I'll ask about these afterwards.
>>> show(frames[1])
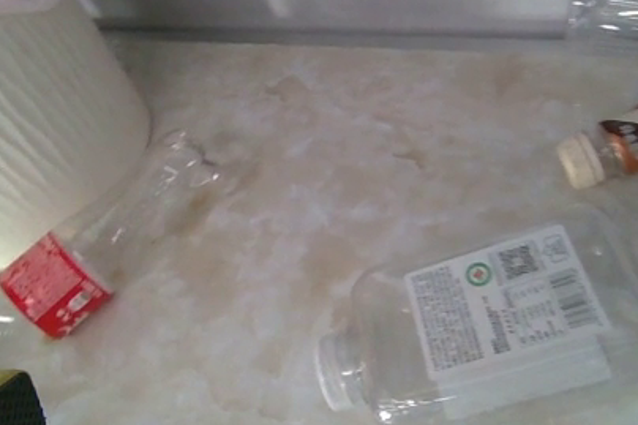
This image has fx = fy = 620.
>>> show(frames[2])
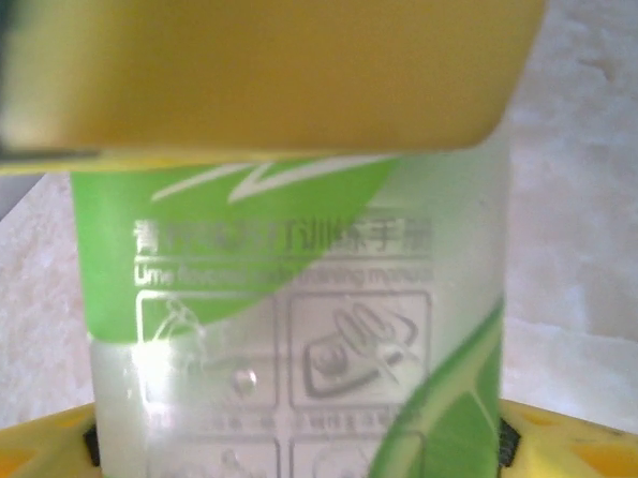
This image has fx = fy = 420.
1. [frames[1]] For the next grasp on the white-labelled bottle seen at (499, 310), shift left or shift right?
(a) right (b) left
(a)
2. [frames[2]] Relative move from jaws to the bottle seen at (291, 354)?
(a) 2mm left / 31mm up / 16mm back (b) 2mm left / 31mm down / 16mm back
(a)
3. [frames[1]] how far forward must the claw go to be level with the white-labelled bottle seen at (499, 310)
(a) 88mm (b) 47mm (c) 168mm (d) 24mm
(c)
